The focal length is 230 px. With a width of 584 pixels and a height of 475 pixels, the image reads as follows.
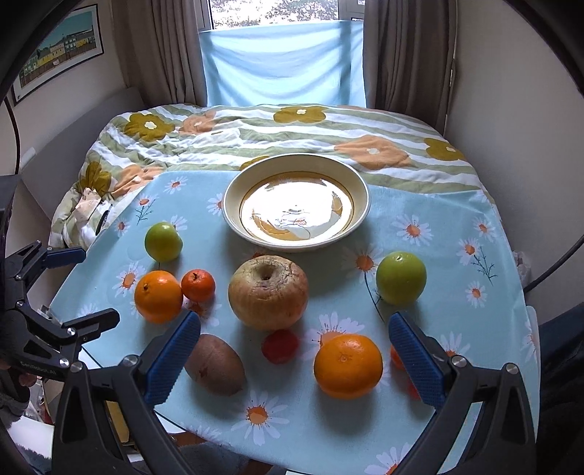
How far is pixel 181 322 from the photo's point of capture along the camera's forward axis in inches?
3.68

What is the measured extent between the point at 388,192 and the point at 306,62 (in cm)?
133.9

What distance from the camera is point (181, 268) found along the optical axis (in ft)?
0.873

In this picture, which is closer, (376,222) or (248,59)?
(376,222)

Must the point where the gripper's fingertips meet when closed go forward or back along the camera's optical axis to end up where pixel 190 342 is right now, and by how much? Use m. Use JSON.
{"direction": "back", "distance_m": 0.035}

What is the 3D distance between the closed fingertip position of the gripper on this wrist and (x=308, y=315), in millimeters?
98

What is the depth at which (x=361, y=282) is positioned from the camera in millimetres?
239

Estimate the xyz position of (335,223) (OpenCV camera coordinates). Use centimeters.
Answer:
(5.5, -3.4, 28.5)

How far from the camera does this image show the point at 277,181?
0.346 meters

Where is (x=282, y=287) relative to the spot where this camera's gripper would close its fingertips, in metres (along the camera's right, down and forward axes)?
(-0.010, -0.007, 0.047)

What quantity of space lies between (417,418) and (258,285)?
0.651 feet

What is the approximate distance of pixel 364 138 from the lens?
31.31 inches

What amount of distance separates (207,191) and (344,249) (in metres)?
0.251

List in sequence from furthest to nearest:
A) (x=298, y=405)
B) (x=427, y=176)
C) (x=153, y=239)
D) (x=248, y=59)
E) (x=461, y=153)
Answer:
(x=248, y=59) > (x=461, y=153) > (x=427, y=176) > (x=153, y=239) > (x=298, y=405)

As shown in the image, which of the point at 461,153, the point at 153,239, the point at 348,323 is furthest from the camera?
the point at 461,153

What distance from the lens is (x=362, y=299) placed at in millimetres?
227

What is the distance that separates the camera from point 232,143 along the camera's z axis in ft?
2.776

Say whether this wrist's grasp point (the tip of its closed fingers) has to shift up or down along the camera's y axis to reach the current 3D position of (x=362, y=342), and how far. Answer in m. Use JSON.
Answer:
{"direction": "down", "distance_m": 0.037}

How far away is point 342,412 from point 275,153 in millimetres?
783

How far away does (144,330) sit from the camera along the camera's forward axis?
213 millimetres

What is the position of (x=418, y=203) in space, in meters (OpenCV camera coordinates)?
(0.199, -0.074, 0.313)

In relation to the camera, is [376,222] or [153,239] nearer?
[153,239]

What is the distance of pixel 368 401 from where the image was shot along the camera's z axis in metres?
0.163

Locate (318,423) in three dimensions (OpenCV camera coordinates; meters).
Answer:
(0.023, 0.154, 0.154)

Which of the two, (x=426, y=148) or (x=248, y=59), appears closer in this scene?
(x=426, y=148)

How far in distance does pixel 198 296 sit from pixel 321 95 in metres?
1.522

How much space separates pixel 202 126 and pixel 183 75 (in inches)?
22.81
